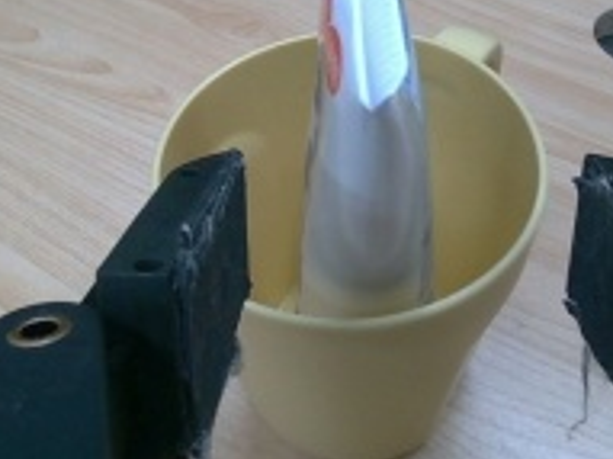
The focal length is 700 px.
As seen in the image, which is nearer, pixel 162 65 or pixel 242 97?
pixel 242 97

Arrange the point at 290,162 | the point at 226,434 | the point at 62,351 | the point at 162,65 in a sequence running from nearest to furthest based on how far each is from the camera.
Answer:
the point at 62,351
the point at 290,162
the point at 226,434
the point at 162,65

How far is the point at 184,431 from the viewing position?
0.261 ft

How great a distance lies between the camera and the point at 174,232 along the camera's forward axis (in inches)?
3.23

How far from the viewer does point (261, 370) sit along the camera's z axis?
6.27 inches

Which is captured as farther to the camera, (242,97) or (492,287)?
(242,97)

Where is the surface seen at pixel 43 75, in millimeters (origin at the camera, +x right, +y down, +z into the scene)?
(-122, -72, 331)

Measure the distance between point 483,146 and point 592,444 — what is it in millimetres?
102

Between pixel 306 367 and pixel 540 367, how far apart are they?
11.3 cm

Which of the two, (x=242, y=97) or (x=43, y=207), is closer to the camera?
(x=242, y=97)

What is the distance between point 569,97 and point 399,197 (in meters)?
0.219

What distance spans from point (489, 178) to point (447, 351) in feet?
0.165

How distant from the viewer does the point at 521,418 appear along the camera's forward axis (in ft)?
0.708

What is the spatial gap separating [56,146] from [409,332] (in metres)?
0.219

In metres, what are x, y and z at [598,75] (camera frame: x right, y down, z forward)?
(0.132, -0.070, 0.303)

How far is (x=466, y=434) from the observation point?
215mm

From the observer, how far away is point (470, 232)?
188mm

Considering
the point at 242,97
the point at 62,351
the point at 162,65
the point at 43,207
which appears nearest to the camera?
the point at 62,351

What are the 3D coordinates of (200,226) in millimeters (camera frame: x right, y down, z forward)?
(-12, 0, 84)

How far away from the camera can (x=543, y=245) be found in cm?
25.3

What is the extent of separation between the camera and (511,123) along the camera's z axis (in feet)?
0.520

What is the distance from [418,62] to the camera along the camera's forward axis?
0.584ft
